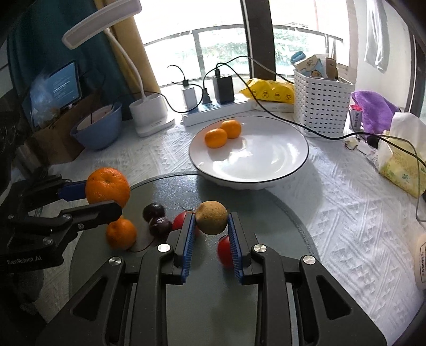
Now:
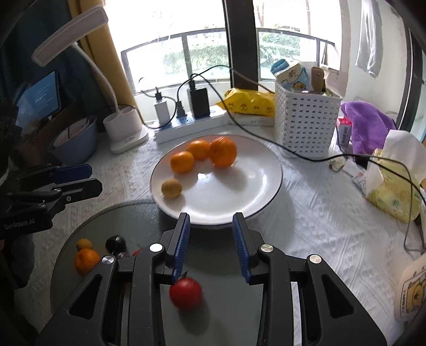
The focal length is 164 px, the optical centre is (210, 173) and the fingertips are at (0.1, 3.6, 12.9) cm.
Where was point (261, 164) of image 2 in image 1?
[288, 139]
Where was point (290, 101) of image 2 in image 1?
[310, 86]
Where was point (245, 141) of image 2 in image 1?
[273, 121]
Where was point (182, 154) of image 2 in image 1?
[217, 130]
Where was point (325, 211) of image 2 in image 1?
[346, 180]
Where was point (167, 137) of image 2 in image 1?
[195, 120]
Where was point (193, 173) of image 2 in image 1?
[225, 148]
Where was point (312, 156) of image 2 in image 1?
[329, 135]
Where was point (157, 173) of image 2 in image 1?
[193, 148]
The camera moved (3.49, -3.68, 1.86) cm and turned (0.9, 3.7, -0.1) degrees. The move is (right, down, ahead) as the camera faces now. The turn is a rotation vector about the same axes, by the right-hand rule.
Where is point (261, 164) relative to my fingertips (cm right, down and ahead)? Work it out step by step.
Same point in image 1: (288, 139)
Lens distortion: too large to triangulate
Estimated depth ≈ 23.4 cm
Right of the camera ≈ 7.5 cm
Down from the camera ≈ -1.4 cm
From the fingertips = (right, down, depth) - fingertips = (7.5, -1.4, 23.4) - (0.1, 3.6, 12.9) = (7.4, -5.0, 10.5) cm
Would closing now pinch that exact spot? no
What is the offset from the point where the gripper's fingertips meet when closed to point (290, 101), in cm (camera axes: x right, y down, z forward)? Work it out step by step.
Same point in image 1: (310, 86)
Lens distortion: too large to triangulate
Estimated depth ≈ 19.4 cm
Right of the camera ≈ 11.1 cm
Down from the camera ≈ -10.1 cm
From the fingertips = (right, down, depth) - fingertips = (11.1, -10.1, 19.4) - (0.1, 3.6, 12.9) = (11.0, -13.7, 6.5) cm
Would closing now pinch that exact spot? no
